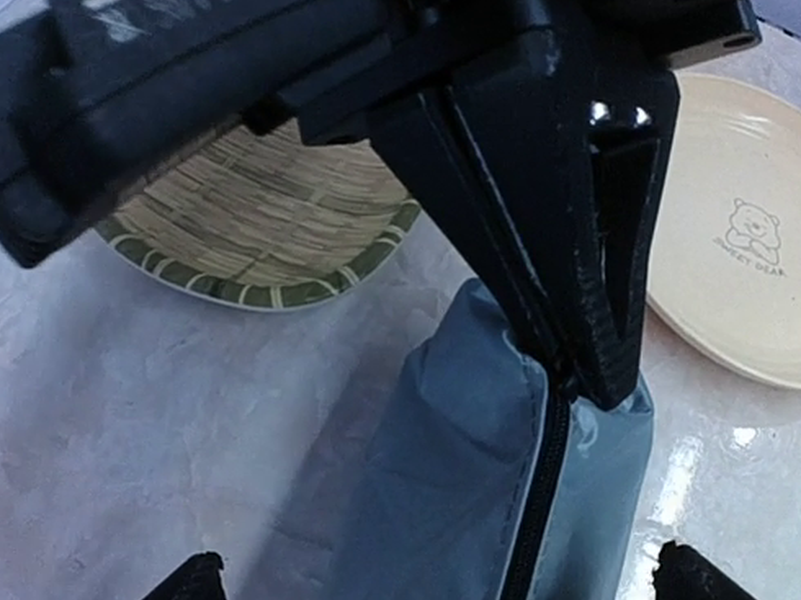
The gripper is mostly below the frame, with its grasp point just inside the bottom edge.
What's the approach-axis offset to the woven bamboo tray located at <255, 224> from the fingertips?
~0.188 m
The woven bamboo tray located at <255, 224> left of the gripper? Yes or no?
yes
